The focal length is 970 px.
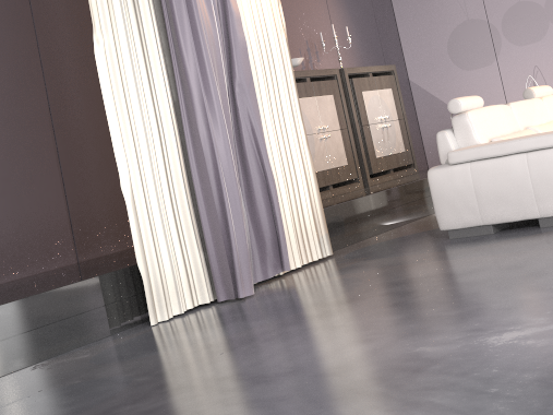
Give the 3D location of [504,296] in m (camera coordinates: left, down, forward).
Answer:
(-0.88, 0.34, 3.91)

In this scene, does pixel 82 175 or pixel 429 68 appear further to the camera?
pixel 429 68

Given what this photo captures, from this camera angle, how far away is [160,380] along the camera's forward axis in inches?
139

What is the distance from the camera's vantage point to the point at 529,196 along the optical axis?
5821 millimetres

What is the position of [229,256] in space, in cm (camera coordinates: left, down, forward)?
(25, 26, 525)

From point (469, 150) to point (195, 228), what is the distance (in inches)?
71.3

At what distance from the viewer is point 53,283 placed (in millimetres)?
4908

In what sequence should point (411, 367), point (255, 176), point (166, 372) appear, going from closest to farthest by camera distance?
point (411, 367), point (166, 372), point (255, 176)

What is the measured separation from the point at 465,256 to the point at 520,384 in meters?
2.68

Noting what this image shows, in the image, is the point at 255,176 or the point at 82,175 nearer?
the point at 255,176

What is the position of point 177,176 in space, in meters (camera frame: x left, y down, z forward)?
(0.54, -0.17, 5.22)

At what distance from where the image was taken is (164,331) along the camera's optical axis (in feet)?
15.3

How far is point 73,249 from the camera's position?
6103 millimetres

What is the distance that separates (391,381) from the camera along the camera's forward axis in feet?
9.56

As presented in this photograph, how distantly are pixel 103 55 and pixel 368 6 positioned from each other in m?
5.74

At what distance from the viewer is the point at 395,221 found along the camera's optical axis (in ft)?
25.0

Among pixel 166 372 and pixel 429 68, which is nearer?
pixel 166 372

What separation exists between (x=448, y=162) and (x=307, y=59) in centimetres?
313

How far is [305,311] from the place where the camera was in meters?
4.45

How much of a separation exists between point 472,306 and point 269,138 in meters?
2.49

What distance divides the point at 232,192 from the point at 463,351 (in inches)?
93.3

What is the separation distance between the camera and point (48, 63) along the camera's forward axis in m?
6.12

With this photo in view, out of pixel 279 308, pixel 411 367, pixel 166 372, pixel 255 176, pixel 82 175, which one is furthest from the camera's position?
pixel 82 175
